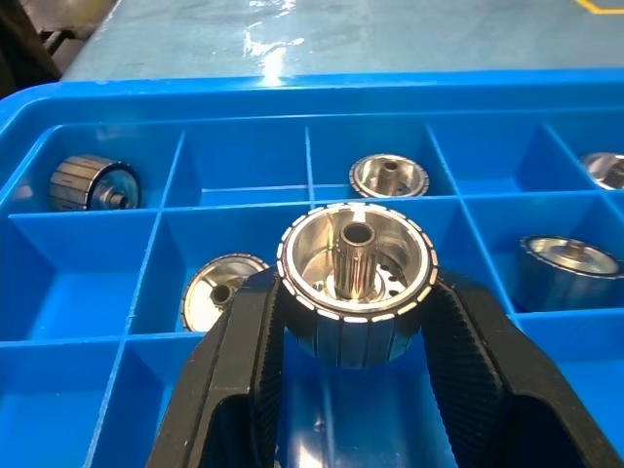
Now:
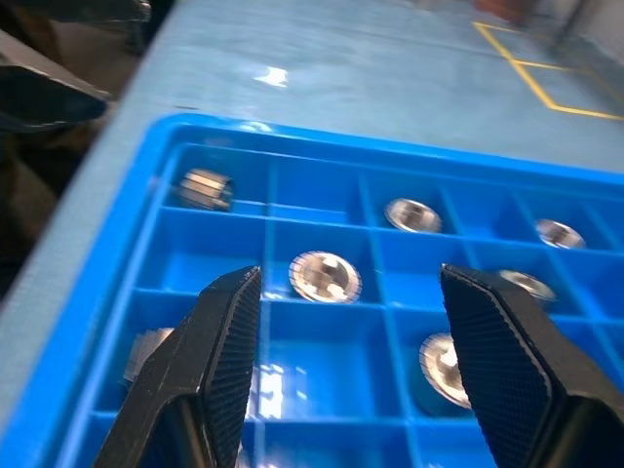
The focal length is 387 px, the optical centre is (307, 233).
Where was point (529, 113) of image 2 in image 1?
[567, 24]
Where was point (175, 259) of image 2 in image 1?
[57, 283]
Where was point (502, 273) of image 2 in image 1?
[534, 244]
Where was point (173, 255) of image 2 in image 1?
[52, 278]
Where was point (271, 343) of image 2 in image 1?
hidden
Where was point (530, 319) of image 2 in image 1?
on the gripper
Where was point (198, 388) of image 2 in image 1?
on the gripper
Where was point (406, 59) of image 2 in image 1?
out of view
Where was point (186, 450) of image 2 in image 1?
on the gripper
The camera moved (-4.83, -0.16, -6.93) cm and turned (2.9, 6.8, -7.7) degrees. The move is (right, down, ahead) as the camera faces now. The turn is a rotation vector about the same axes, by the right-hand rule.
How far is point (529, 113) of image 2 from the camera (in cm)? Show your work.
In image 1: (567, 24)
Lens distortion: small
With the camera's turn undone = (567, 24) rotated by (-2.9, -6.8, 7.7) degrees = (522, 92)
Shift in y = 92 − 113 = -21 px
Pixels from centre = 92 − 233 = -141 px
Depth = (focal length × move down − pixels from centre × move ahead) / shift = (387 × (-0.16) − (-141) × (-6.93)) / (-21) = (-61.92 − 977.13) / (-21) = -1039.05 / (-21) = 49.5 cm
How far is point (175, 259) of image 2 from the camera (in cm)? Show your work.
In image 1: (57, 283)
Lens distortion: small
With the camera's turn undone = (57, 283) rotated by (-2.9, -6.8, 7.7) degrees = (-22, 268)
Shift in x = -22 − 175 = -197 px
Pixels from centre = -22 − 307 = -329 px
Depth = (focal length × move right − pixels from centre × move ahead) / shift = (387 × (-4.83) − (-329) × (-6.93)) / (-197) = (-1869.21 − 2279.97) / (-197) = -4149.18 / (-197) = 21.1 cm
